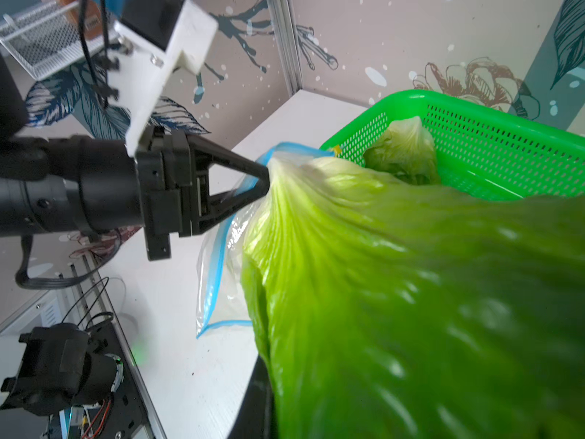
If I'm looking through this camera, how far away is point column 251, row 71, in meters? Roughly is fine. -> about 0.68 meters
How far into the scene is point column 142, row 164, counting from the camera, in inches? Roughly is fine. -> about 5 inches
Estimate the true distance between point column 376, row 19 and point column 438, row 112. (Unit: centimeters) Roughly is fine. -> about 26 centimeters
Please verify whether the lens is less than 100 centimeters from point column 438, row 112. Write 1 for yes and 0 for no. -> 1
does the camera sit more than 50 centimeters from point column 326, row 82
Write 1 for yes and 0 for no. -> 1
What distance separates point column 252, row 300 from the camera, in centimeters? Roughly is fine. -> about 10 centimeters
